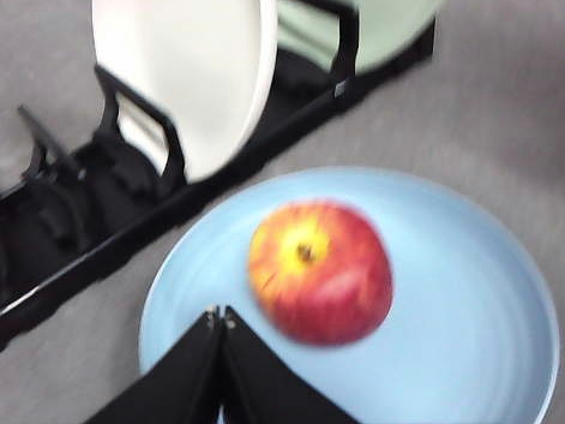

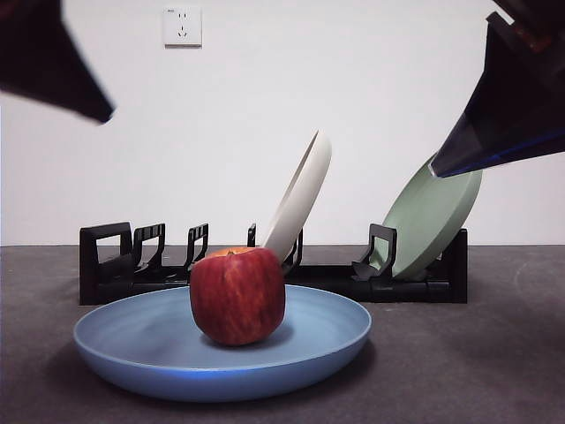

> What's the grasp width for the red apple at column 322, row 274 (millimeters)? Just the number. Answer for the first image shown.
67
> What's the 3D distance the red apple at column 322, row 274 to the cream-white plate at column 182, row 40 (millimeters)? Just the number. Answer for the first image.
205
